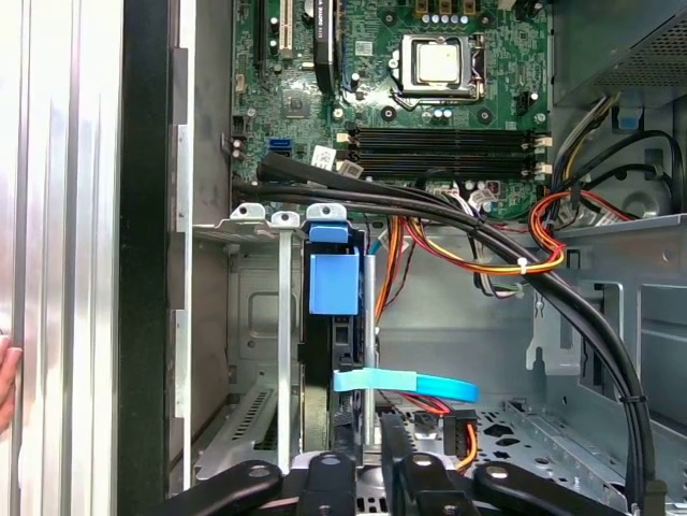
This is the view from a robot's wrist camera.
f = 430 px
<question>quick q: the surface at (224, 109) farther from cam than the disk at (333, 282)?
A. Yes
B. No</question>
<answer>A. Yes</answer>
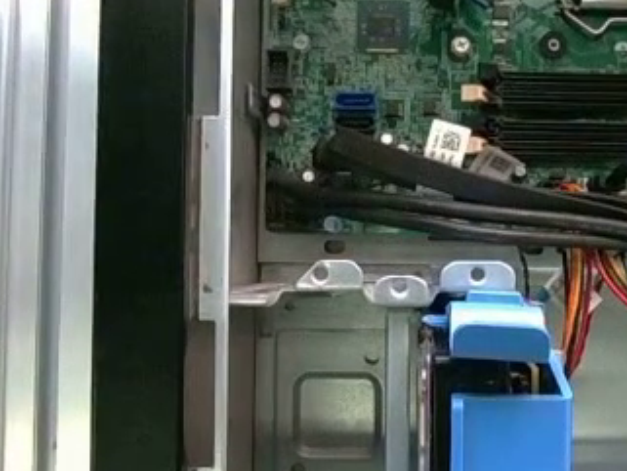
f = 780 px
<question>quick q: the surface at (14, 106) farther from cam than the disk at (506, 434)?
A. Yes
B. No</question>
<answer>A. Yes</answer>
